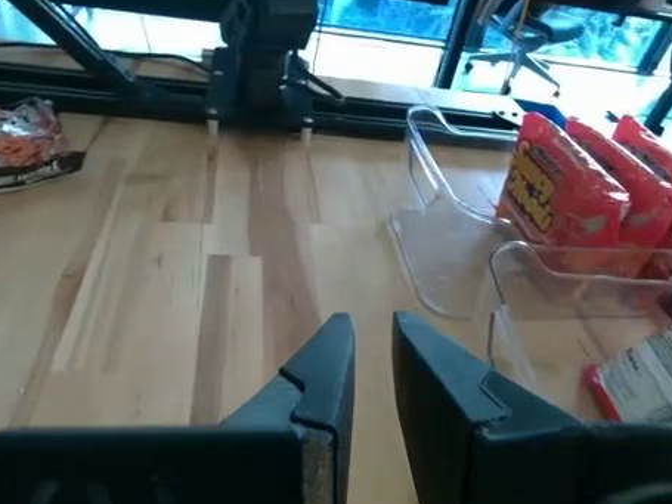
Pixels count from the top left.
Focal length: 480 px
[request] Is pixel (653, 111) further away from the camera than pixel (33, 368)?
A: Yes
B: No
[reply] A
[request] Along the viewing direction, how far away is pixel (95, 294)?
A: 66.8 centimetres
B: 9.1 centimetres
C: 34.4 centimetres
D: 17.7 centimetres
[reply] C
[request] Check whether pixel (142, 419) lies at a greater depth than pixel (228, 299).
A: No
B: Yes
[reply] A
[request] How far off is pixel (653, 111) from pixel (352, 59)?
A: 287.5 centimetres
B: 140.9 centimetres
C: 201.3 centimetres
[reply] C
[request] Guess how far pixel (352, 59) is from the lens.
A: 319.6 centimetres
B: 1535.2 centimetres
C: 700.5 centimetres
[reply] A
